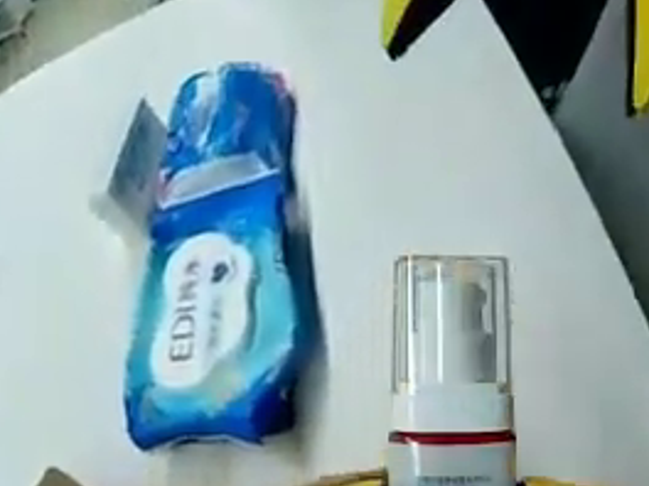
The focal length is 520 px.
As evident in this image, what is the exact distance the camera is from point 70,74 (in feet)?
2.322

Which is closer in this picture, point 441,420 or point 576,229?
point 441,420

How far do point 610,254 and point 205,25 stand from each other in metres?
0.561

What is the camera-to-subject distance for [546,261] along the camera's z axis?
0.967 feet

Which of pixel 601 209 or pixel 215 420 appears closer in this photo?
pixel 215 420

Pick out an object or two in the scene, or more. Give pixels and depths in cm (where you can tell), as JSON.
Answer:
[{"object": "white table", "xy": [414, 187], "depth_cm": 36.1}, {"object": "clear pump bottle", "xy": [448, 408]}]

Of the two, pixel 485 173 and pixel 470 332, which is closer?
pixel 470 332

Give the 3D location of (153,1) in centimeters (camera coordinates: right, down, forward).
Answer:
(-83.1, -106.8, 209.4)

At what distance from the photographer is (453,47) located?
0.440m

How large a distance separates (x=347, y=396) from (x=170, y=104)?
1.264 ft

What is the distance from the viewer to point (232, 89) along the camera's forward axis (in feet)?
1.284

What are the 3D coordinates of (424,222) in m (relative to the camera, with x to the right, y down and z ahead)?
(0.066, -0.014, 0.341)

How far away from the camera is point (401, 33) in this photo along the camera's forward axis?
0.501 feet

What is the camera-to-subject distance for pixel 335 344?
312 millimetres

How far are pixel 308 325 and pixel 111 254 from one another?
213 millimetres

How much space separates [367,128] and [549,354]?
23.2cm

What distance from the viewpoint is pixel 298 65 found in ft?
1.631

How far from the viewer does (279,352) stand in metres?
0.287
